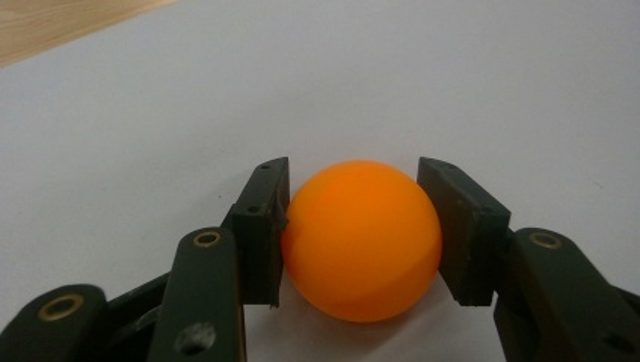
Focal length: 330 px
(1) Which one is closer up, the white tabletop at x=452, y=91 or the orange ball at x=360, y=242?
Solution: orange ball
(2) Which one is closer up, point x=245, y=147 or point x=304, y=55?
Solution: point x=245, y=147
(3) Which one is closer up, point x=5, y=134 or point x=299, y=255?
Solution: point x=299, y=255
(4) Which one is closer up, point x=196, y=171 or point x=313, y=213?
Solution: point x=313, y=213
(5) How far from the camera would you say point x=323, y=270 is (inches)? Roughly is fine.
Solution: 3
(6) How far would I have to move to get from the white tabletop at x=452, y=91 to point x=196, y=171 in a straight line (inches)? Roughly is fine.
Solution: 4
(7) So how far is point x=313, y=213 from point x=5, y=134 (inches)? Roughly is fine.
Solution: 6
